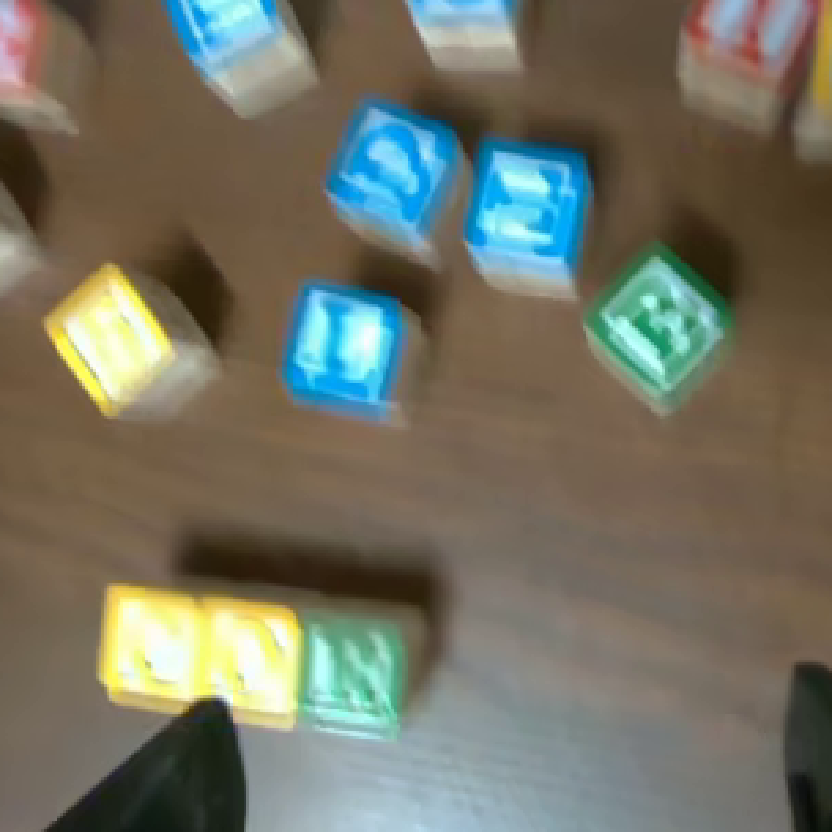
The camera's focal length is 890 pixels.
Is the yellow block seen at <108, 338> over 1.8 cm wide?
Yes
Consider the red-lettered cube seen at <17, 58>. Is the yellow-faced cube seen at <255, 628> to its right or its left in the image?
Right
Moving the yellow-faced cube seen at <255, 628> toward the yellow block seen at <108, 338>: is that a move to the left or to the right in this view?
Left
